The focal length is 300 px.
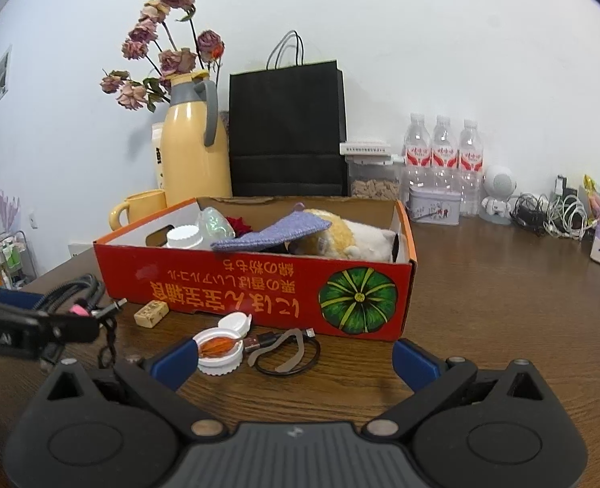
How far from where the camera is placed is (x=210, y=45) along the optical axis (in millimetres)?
500

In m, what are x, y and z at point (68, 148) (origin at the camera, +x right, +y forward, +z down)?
(-0.958, 0.918, -0.427)

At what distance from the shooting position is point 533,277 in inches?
12.51

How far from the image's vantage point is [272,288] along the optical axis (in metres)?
0.233

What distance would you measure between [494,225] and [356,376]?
556 millimetres

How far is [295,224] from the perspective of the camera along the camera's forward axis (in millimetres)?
255

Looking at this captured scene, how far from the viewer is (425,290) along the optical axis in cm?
30.5

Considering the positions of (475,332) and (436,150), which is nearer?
(475,332)

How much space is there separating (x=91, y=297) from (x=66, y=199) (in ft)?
4.071

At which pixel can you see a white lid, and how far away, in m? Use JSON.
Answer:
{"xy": [218, 348], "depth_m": 0.208}

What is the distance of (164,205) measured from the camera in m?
0.582

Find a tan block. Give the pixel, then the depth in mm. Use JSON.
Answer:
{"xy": [151, 313], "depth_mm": 254}

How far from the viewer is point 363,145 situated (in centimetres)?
53.1

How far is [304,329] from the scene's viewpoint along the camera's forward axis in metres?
0.237

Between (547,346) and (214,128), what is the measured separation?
0.571 metres

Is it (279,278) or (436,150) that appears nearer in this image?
(279,278)

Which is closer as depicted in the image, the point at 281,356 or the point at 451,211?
the point at 281,356

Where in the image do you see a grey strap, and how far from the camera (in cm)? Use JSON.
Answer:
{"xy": [300, 345], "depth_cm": 22.0}

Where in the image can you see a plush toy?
[360, 237]

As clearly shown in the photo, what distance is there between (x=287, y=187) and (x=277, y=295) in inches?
17.11

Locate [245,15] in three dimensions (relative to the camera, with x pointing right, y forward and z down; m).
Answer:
(-0.141, 0.619, -0.621)
